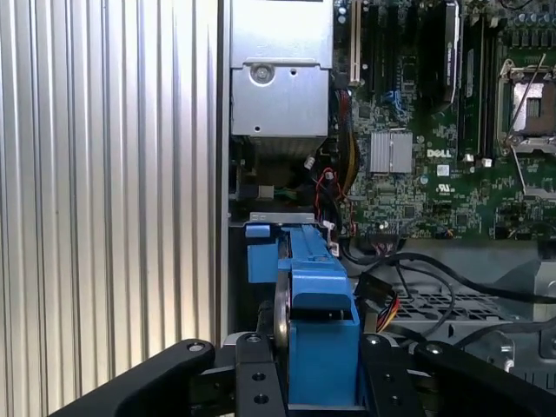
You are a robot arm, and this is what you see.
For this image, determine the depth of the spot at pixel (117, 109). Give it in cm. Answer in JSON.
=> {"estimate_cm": 38.5}
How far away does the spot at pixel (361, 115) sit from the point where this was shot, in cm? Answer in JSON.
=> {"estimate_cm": 36.5}
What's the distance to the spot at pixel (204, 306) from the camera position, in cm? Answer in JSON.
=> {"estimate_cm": 39.5}
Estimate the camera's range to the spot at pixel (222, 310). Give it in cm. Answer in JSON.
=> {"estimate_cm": 22.4}
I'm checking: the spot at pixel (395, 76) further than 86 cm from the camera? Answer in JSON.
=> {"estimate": false}
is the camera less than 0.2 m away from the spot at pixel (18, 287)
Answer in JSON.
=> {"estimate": false}
